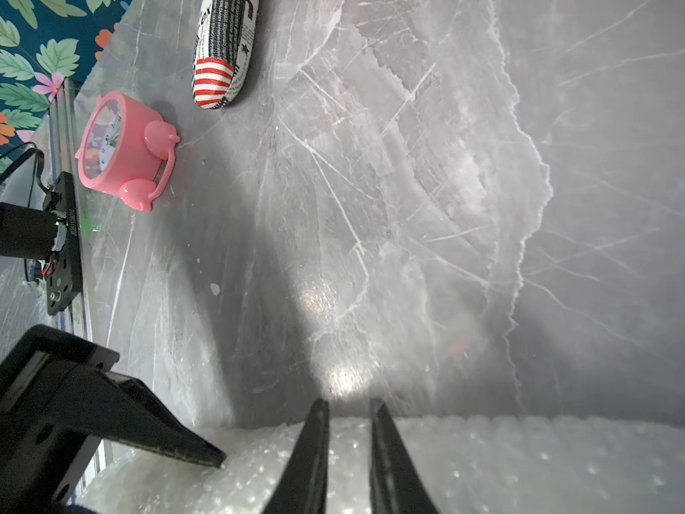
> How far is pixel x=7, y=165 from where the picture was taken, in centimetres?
about 58.3 cm
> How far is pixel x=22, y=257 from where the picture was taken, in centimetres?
about 37.1 cm
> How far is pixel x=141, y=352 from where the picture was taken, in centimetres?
about 27.9 cm
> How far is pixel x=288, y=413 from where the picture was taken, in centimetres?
about 19.2 cm
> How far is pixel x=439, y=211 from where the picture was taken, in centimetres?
about 16.5 cm
